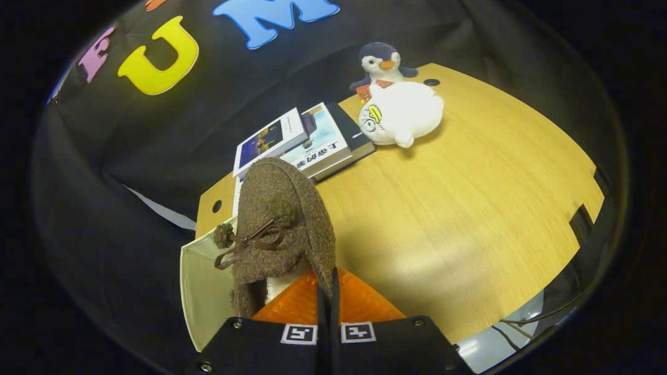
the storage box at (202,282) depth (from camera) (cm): 31
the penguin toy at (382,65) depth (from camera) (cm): 39
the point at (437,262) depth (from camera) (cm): 28
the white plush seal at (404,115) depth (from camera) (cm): 37
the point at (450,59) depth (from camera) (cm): 53
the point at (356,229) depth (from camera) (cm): 38
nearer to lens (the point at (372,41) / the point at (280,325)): point at (280,325)
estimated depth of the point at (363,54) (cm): 39
